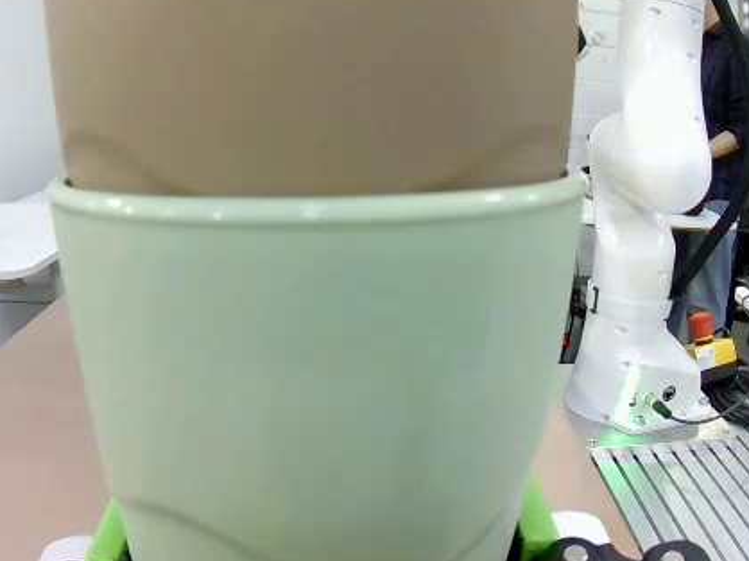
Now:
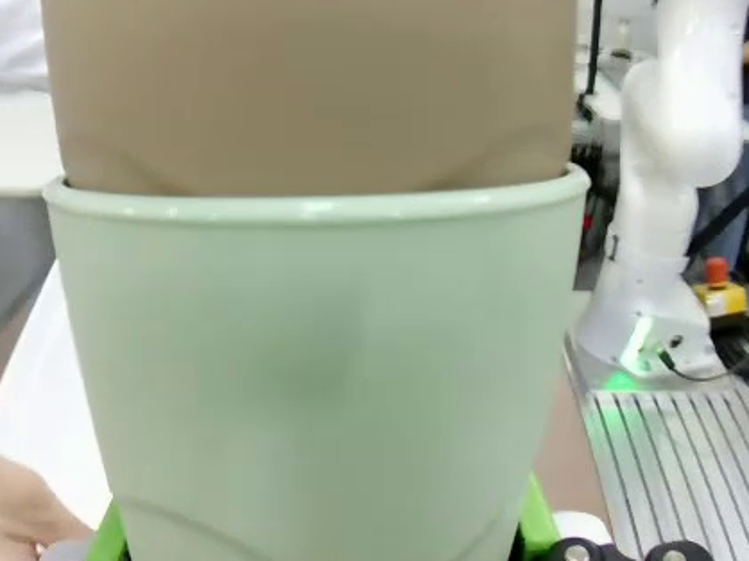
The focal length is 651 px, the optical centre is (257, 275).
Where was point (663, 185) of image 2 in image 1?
[639, 224]
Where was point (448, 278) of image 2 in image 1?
moved
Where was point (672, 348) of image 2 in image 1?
[666, 399]
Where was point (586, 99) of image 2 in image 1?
hidden
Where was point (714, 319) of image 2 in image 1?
[704, 372]
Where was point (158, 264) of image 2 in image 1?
moved
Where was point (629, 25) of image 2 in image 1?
hidden
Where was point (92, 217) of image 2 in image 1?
on the gripper
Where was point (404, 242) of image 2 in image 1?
moved
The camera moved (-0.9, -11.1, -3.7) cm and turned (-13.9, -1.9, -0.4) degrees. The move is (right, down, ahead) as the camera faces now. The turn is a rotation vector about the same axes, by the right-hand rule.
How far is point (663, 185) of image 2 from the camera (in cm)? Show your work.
Same point in image 1: (639, 224)
Lens distortion: too large to triangulate
Depth ≈ 69.8 cm
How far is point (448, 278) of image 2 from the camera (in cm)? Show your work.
Same point in image 1: it moved, so can't triangulate
Depth ≈ 6.3 cm
